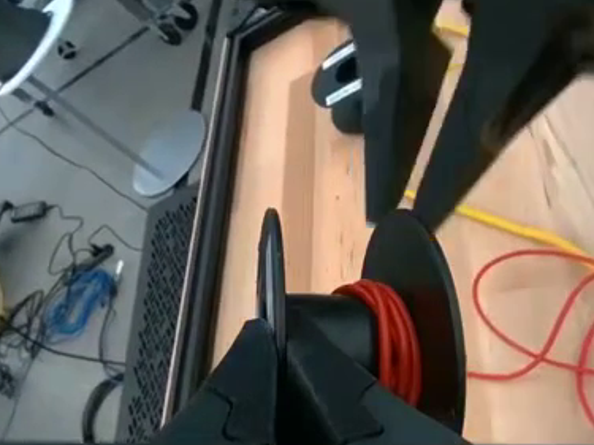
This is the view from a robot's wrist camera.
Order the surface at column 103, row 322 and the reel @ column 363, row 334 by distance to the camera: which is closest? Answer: The reel @ column 363, row 334
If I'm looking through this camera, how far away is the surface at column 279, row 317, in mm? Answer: 97 mm
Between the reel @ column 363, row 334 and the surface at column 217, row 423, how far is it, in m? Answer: 0.062 m
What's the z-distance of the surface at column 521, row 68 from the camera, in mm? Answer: 146 mm
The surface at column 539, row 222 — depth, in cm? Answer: 28.9 cm
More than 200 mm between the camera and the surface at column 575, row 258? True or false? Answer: True
